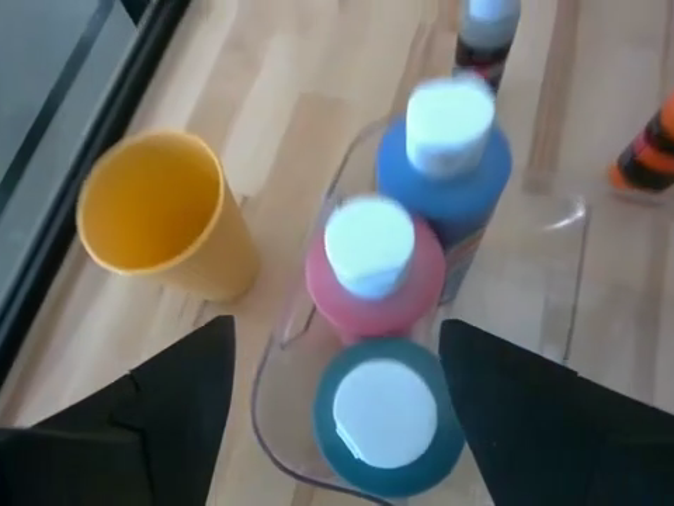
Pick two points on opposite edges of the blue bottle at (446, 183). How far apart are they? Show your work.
Actual size ≈ 4.7 cm
Edges: (376, 152), (494, 204)
Size in pixels = √((494 − 376)² + (204 − 152)²) = 129 px
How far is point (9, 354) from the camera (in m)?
0.33
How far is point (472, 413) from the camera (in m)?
0.09
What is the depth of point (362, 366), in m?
0.12
